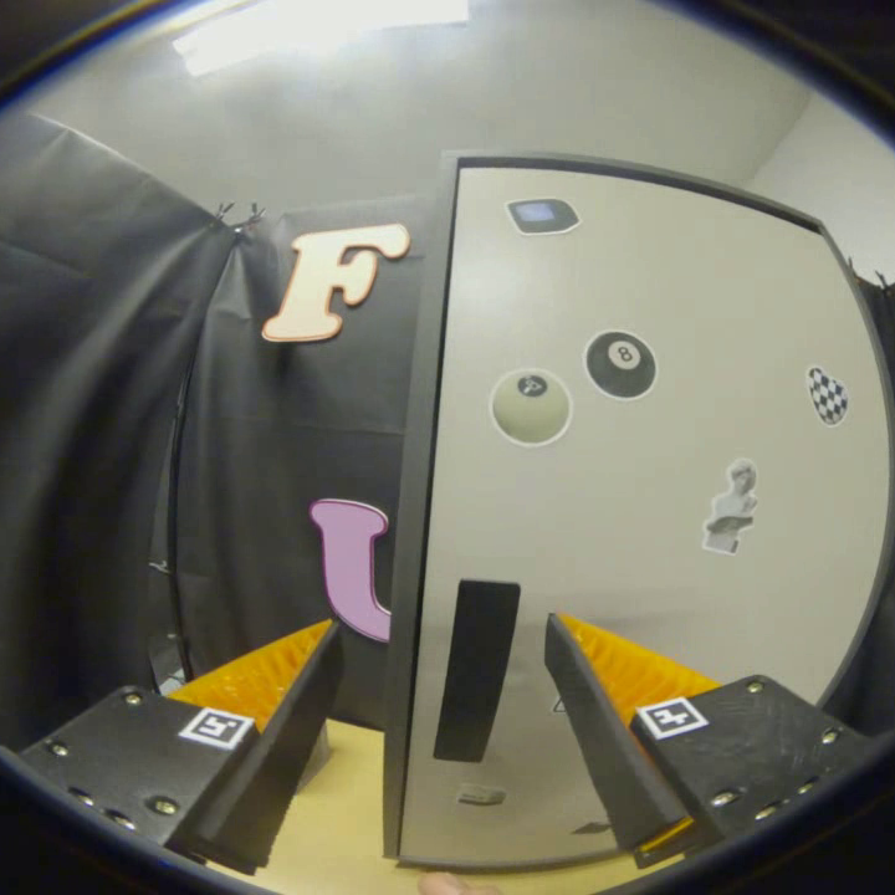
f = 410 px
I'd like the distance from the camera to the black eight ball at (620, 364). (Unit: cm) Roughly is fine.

Estimated at 21 cm.

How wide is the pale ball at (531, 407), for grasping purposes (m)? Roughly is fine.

About 0.04 m across.

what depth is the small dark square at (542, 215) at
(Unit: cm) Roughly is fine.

23 cm or so.

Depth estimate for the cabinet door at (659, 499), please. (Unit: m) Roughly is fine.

It's 0.20 m away.

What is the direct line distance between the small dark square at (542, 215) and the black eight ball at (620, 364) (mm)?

Best guess: 137 mm.

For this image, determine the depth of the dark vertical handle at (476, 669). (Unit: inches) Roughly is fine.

Maybe 8 in.

